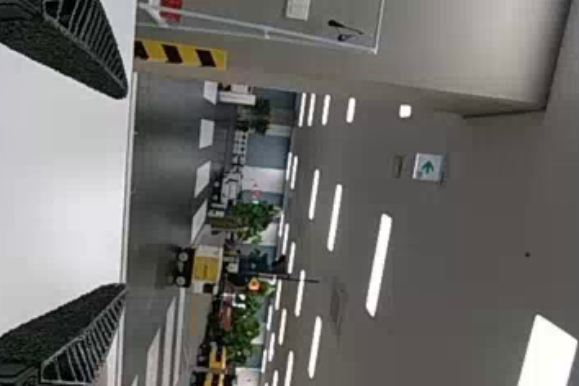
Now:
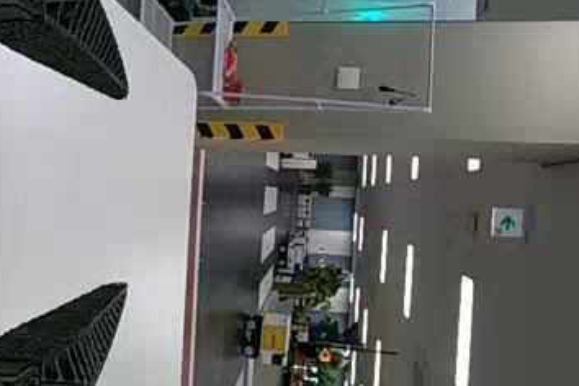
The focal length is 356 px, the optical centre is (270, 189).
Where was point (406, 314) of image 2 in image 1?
[330, 248]
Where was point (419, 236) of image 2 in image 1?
[348, 177]
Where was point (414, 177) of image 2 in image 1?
[349, 120]
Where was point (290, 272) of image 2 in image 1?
[223, 207]
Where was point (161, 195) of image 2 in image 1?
[95, 110]
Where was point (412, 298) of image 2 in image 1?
[337, 233]
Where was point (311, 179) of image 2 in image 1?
[248, 115]
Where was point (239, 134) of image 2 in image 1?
[177, 58]
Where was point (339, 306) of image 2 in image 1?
[268, 240]
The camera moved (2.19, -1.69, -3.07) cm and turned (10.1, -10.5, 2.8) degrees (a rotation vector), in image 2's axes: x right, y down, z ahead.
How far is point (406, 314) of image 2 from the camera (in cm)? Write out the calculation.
In image 1: (330, 248)
Lens distortion: small
With the camera's turn undone = (330, 248) rotated by (-10.1, 10.5, -2.8) degrees = (410, 315)
Parallax in x = 410 − 406 = 4 px, too small to triangulate
Depth by eye ≈ 619.6 cm
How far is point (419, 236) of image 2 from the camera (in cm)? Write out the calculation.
In image 1: (348, 177)
Lens distortion: small
With the camera's turn undone = (348, 177) rotated by (-10.1, 10.5, -2.8) degrees = (422, 236)
Parallax in x = 422 − 419 = 3 px, too small to triangulate
Depth by eye ≈ 574.9 cm
